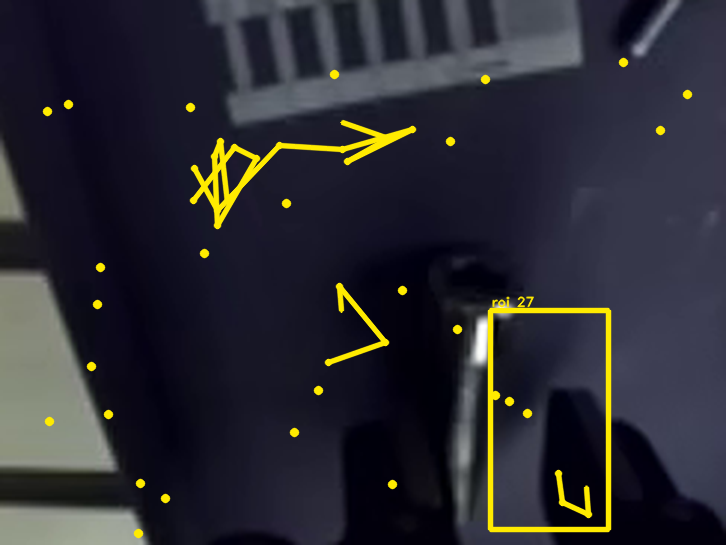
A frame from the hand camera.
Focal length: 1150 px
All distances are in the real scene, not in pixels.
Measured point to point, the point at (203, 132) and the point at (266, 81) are 1.1 centimetres apart.
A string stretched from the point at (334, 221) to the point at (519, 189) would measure 2.8 centimetres.
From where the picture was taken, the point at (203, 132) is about 15.9 centimetres away.
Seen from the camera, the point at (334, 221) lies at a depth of 16.9 centimetres.
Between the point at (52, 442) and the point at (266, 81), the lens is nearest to the point at (266, 81).
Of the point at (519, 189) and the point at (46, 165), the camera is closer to the point at (46, 165).
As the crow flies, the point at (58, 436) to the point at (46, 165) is 6.7 centimetres.
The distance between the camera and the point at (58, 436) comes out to 19.3 centimetres.
